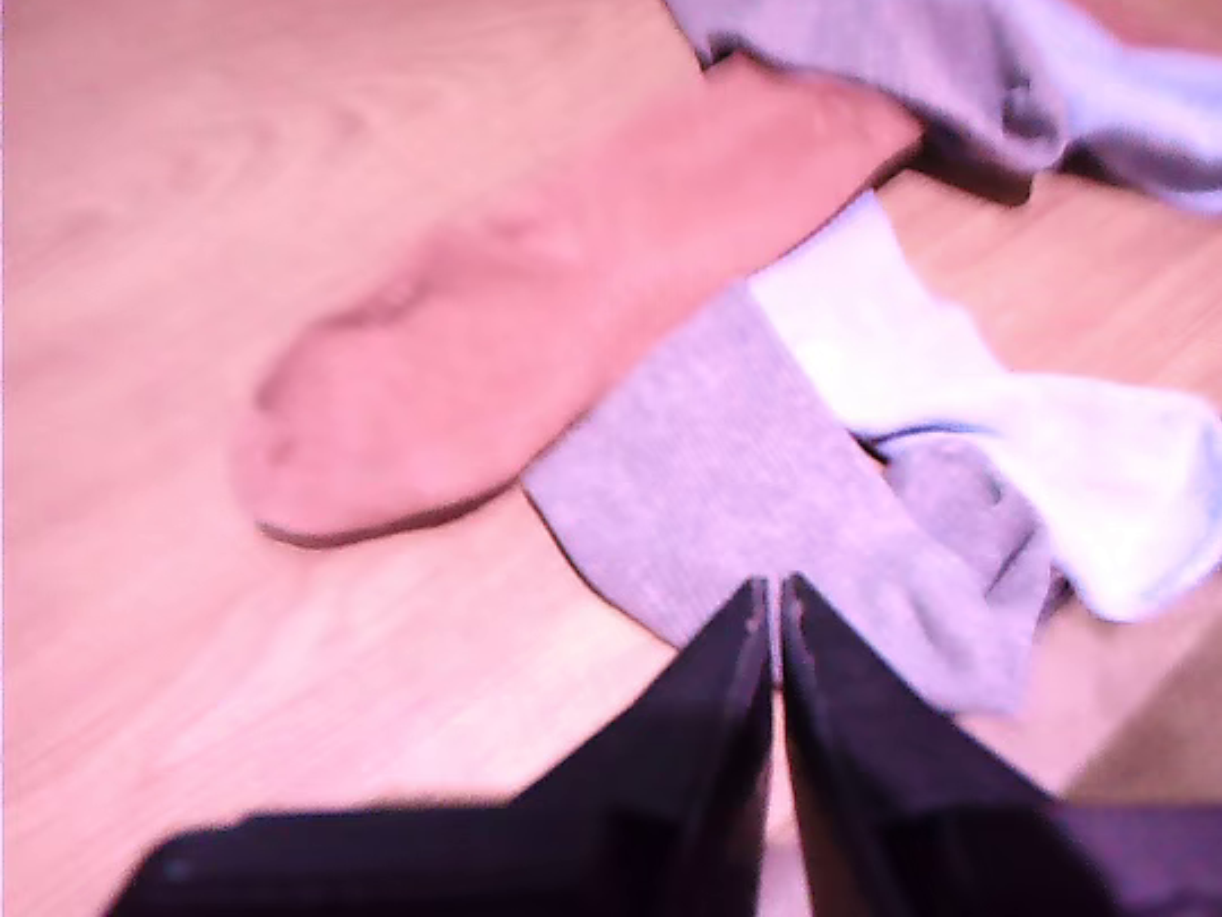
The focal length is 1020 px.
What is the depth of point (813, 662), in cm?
10.6
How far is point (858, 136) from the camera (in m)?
0.394
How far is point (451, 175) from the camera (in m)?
0.381
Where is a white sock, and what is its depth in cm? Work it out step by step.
Position in the image: (1134, 474)
Edges: (797, 246), (1221, 560)
Apparent size = √((1221 - 797)² + (560 - 246)²) = 528 px
Real size ≈ 16.8 cm
Depth = focal length · real size / apparent size = 1020 · 16.8 / 528 = 32.5 cm
